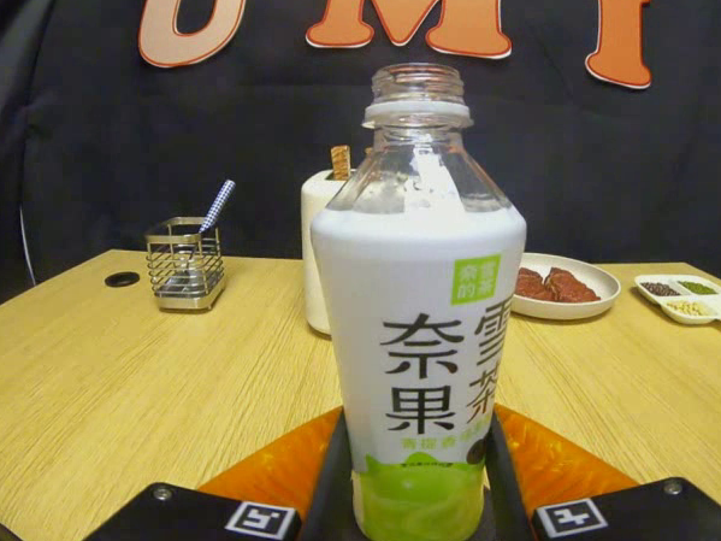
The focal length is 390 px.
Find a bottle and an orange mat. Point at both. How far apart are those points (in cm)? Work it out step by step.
Bottle: at (418, 313), depth ≈ 8.7 cm
Orange mat: at (565, 466), depth ≈ 9.1 cm
Gap in the image plane ≈ 7.0 cm
Depth gap = 9.1 − 8.7 = 0.4 cm
Distance = √(gap in the image plane² + depth gap²) = √(7.0² + 0.4²) = 7.0 cm
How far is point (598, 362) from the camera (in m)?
0.28
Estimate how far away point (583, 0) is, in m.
0.56
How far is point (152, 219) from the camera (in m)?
0.61
